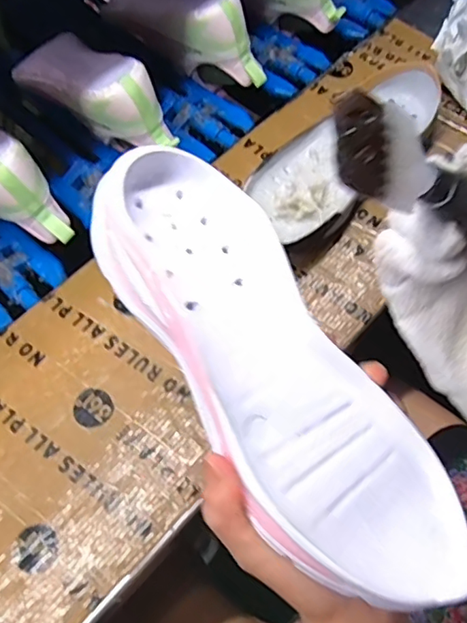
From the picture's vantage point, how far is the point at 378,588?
0.797ft

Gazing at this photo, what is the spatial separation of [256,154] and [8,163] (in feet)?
0.78

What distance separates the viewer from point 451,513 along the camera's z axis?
0.901ft

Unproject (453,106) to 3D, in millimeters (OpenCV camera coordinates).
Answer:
(241, -223, 565)

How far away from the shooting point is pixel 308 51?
2.221 feet

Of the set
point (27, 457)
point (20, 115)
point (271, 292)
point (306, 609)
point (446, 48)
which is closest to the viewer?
point (306, 609)

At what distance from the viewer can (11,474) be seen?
1.438 ft

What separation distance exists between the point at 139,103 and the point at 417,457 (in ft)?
1.38

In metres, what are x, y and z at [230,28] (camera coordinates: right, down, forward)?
(-0.003, -0.305, 0.572)

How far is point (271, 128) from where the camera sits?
0.58 meters

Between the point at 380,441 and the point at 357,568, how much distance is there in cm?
7.0

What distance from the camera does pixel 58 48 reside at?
611mm

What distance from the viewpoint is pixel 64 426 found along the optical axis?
0.45 meters

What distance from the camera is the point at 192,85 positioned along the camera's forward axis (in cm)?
67.1

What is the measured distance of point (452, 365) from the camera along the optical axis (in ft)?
0.88

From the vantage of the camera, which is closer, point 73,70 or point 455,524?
point 455,524

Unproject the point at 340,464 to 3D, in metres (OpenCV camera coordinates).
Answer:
(0.057, 0.080, 0.283)

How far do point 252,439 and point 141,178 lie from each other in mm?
155

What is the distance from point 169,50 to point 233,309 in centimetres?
49.1

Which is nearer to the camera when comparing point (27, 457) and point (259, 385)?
point (259, 385)

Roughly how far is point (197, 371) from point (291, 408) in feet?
0.18

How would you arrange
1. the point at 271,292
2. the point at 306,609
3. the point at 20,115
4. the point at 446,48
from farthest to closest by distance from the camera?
the point at 20,115
the point at 446,48
the point at 271,292
the point at 306,609
